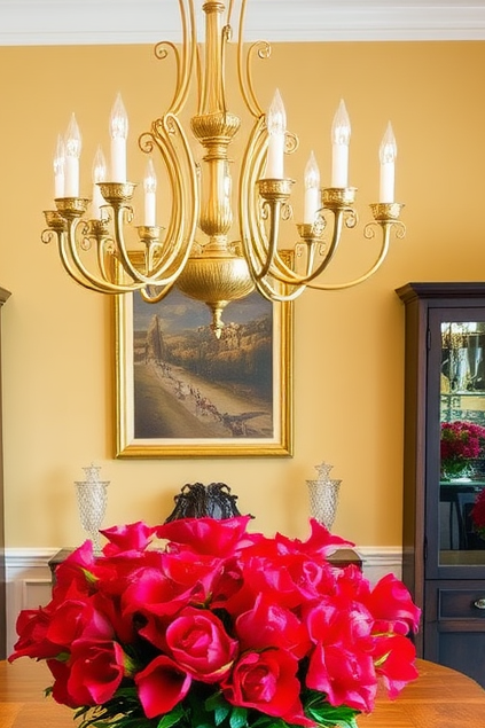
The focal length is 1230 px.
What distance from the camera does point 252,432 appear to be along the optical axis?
16.4 ft

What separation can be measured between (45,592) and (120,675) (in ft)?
11.5

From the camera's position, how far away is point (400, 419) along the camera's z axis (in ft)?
16.6

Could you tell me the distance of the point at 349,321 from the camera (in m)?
5.06

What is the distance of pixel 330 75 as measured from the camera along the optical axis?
5.11 m

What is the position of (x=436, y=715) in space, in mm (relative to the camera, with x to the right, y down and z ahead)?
(419, 756, 2584)

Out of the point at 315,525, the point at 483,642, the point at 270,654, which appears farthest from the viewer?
the point at 483,642

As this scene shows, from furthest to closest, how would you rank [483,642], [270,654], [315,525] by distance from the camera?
[483,642], [315,525], [270,654]

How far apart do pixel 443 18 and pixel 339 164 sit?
119 inches

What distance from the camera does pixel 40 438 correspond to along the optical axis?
5020mm

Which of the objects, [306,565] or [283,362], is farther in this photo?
[283,362]

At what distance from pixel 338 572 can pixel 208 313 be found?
334 centimetres

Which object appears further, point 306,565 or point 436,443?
point 436,443

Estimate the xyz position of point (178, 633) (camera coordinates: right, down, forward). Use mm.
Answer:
(-81, 341, 1526)

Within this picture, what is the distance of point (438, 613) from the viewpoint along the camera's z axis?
4.63 m

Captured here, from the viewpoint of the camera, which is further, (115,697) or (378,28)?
(378,28)

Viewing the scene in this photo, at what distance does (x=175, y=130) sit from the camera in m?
2.54

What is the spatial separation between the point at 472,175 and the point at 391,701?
289 centimetres

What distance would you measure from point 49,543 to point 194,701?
3520 millimetres

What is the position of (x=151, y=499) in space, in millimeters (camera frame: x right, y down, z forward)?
(-372, 555, 5001)

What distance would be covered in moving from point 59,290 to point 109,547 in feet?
11.1

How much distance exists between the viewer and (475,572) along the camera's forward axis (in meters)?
4.65

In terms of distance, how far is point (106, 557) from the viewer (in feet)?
5.51
